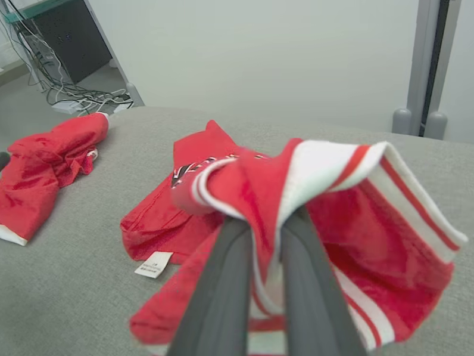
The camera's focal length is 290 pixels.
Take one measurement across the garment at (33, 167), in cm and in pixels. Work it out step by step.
True span ≈ 8.5 cm
Edges: (10, 146), (58, 189)
Span in the image = √((58 - 10)² + (189 - 146)²) = 64 px
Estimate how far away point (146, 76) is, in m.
1.057
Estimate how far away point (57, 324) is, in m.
0.275
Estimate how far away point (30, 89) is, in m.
2.095
